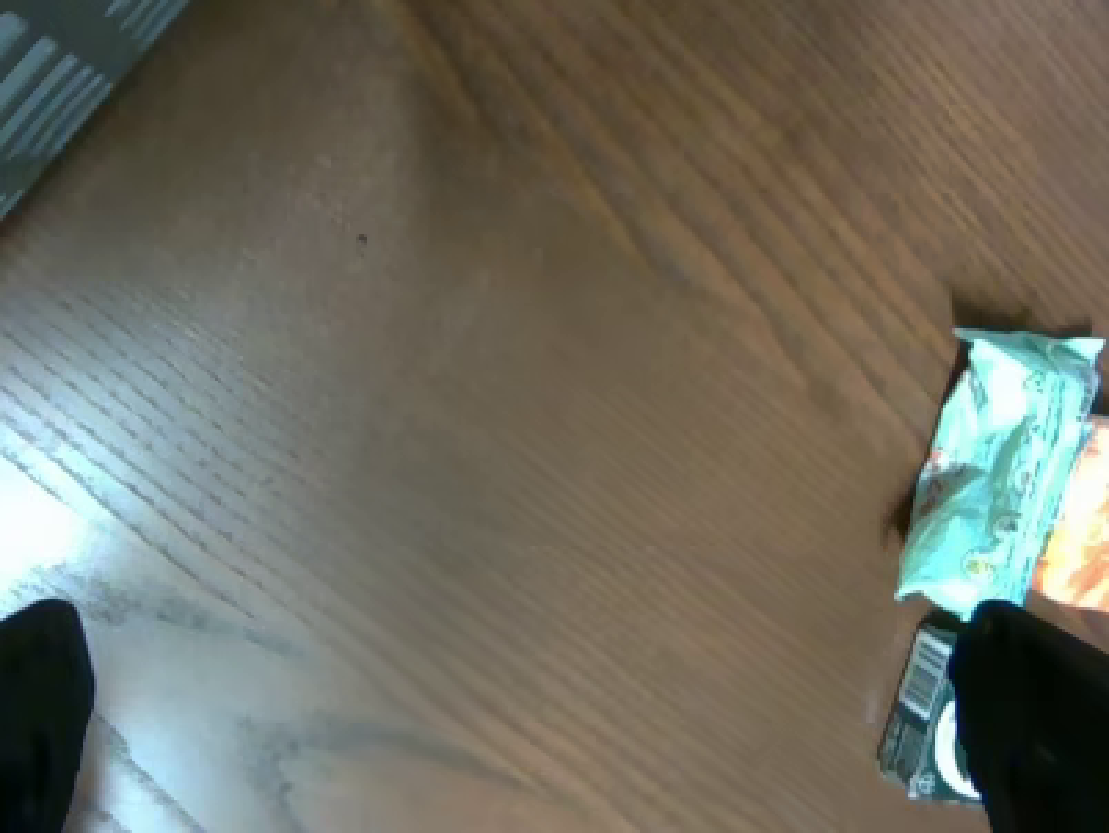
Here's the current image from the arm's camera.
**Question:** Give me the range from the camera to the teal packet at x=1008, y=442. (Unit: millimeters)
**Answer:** 331

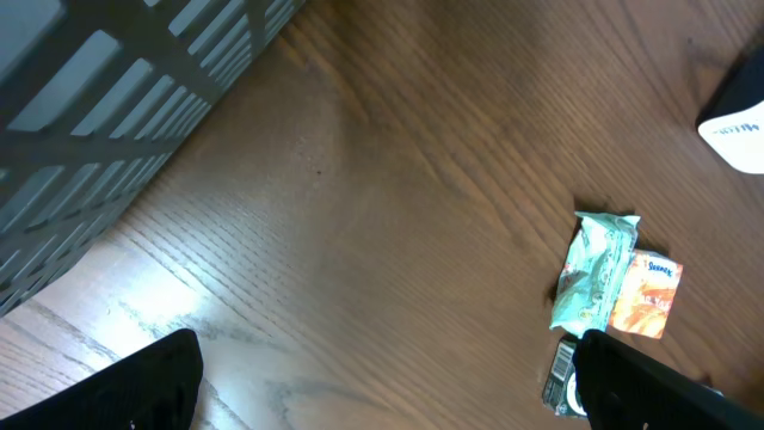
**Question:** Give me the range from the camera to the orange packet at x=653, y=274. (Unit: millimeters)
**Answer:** 348

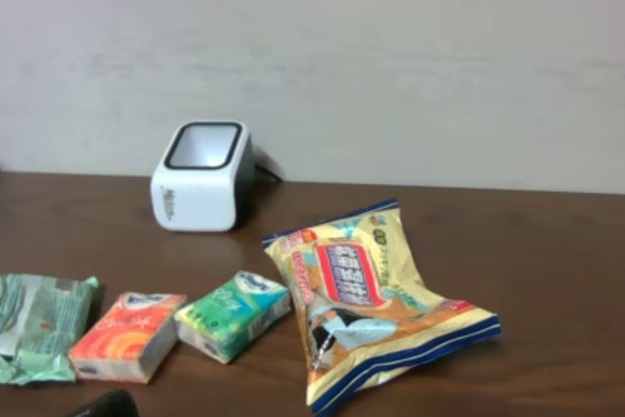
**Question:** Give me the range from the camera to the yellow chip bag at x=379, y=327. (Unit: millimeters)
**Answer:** 294

